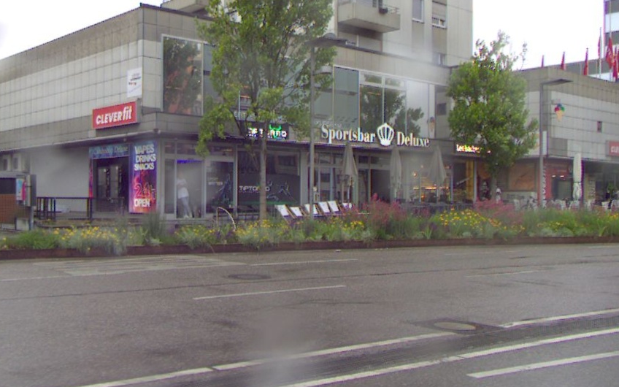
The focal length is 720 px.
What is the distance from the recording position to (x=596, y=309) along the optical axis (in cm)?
1001

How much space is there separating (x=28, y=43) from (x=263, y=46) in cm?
1371

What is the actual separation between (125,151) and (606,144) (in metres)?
30.8

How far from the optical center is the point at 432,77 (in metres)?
40.0

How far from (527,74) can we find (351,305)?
35.3 m

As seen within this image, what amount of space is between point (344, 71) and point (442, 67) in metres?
8.12

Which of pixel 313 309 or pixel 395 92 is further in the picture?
pixel 395 92

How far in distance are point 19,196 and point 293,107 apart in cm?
1051

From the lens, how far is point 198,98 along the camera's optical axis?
28112mm

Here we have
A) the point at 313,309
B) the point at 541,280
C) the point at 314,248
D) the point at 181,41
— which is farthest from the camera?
the point at 181,41

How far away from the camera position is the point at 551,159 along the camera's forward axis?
44.7 metres

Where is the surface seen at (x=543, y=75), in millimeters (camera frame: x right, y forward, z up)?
(10227, 35306, 5104)

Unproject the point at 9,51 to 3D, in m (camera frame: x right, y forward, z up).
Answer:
(-14.78, 33.58, 6.81)

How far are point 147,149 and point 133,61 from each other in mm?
3250

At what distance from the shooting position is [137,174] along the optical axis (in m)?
27.4

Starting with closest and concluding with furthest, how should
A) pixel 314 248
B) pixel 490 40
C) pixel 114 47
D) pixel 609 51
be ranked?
pixel 314 248
pixel 114 47
pixel 490 40
pixel 609 51

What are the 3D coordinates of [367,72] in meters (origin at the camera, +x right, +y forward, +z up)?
(2.97, 40.58, 6.31)

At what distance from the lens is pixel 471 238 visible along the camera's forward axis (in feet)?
70.9

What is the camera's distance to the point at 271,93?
26.0 m

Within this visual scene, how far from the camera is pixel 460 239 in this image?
21.0m

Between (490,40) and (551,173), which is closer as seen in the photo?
(490,40)

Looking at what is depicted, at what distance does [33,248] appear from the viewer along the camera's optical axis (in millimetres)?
14158

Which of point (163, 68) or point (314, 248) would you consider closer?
point (314, 248)
